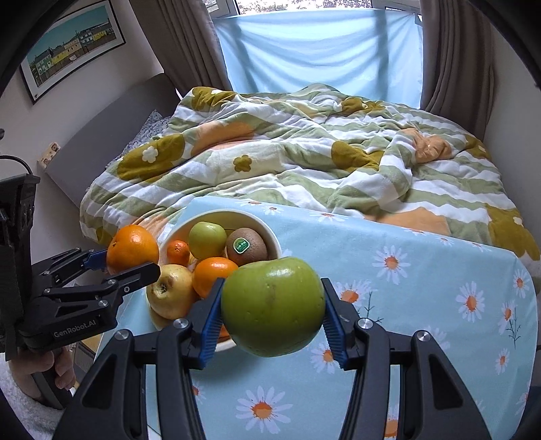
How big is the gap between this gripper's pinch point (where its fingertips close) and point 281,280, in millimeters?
44

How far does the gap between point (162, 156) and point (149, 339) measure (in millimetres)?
867

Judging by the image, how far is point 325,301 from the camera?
0.316ft

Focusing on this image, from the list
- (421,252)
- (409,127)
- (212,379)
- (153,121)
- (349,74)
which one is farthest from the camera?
(153,121)

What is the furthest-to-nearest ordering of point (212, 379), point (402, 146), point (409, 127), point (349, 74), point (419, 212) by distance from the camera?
point (349, 74) > point (409, 127) > point (402, 146) > point (419, 212) > point (212, 379)

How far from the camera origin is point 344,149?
1.930 ft

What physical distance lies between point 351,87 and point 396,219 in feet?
3.57

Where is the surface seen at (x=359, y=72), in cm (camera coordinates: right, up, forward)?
(55.0, 98.7, 92.7)

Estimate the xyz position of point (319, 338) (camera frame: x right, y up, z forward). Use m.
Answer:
(0.055, -0.121, 0.210)

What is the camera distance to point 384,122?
70.5 centimetres

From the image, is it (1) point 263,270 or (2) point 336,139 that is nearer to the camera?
(1) point 263,270

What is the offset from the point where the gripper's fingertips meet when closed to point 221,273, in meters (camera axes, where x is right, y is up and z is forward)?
(-0.055, -0.009, 0.089)

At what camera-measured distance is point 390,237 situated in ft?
0.85

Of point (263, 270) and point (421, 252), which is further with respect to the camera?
point (421, 252)

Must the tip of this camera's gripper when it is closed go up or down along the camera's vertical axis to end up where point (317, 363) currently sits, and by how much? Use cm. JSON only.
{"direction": "down", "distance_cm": 10.9}

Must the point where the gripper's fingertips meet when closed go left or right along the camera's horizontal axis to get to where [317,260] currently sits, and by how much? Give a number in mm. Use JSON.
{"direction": "right", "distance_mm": 59}

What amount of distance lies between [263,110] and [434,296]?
32.46 inches

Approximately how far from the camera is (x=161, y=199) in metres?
0.70

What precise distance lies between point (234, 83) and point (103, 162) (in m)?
1.05

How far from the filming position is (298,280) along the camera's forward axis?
0.294ft

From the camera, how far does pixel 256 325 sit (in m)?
0.08

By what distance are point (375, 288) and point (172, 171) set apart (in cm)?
78.1

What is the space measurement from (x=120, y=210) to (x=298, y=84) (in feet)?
4.21

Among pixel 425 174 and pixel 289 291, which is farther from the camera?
pixel 425 174

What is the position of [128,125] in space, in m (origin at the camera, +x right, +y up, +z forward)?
(-0.884, 0.659, 0.937)

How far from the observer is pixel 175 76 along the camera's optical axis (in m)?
1.07

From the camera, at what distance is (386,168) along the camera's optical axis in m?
0.48
